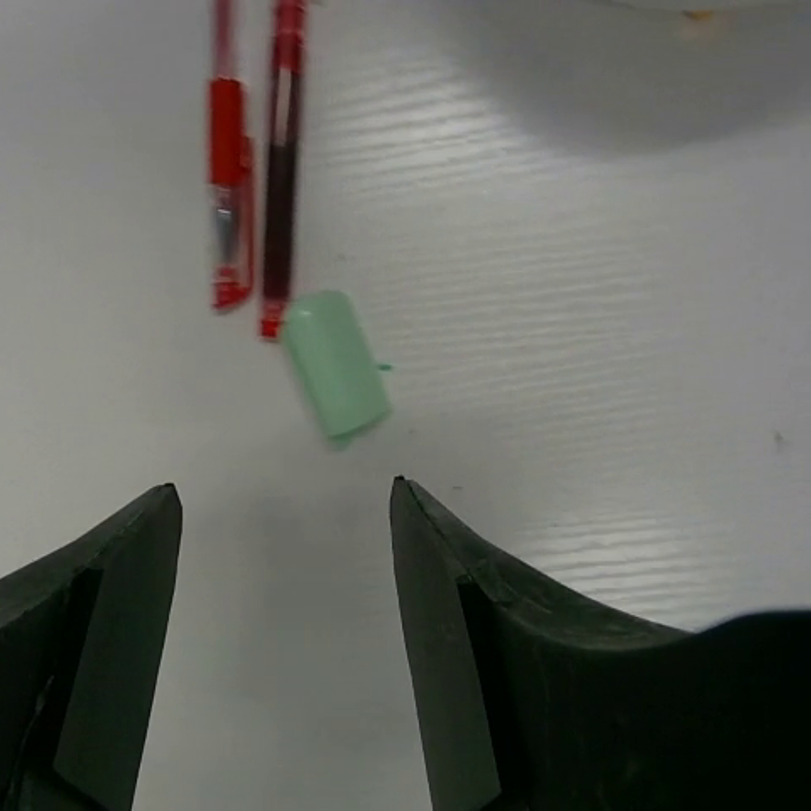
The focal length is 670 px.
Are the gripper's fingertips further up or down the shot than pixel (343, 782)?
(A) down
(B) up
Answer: (B) up
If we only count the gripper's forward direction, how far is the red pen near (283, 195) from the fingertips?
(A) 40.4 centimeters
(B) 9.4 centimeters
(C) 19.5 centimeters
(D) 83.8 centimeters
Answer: (B) 9.4 centimeters
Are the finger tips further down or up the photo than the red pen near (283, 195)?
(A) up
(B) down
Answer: (B) down
